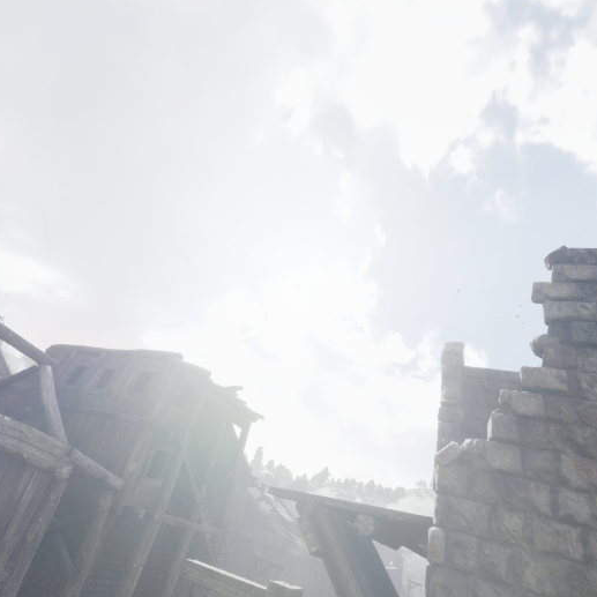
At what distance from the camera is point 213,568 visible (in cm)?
445

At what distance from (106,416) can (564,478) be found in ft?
51.0

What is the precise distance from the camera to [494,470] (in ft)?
16.8

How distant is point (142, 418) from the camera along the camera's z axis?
14.5 m

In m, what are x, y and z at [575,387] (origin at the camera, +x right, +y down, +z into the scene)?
(4.07, 1.31, 5.44)

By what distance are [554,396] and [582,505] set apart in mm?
1404

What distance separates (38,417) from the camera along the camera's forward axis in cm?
1263

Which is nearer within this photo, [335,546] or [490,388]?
[335,546]

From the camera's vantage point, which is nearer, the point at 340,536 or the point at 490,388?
the point at 340,536

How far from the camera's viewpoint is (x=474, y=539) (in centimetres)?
480

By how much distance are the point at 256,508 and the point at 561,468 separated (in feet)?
82.5

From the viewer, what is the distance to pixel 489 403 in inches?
425

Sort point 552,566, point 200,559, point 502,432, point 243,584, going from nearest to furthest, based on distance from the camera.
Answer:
point 243,584
point 552,566
point 502,432
point 200,559

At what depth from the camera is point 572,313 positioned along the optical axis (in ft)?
19.6

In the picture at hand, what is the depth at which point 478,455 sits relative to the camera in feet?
17.2

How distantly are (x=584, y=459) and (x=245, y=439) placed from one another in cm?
1732

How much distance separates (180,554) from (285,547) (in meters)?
10.6

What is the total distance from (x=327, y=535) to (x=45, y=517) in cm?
919

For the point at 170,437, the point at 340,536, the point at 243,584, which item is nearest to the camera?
the point at 243,584

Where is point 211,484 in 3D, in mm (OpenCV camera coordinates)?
(-4867, 10419, 20849)

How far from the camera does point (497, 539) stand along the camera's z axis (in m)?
4.74

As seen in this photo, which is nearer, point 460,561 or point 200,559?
point 460,561

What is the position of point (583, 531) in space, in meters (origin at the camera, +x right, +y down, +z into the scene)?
(3.48, 2.85, 4.54)
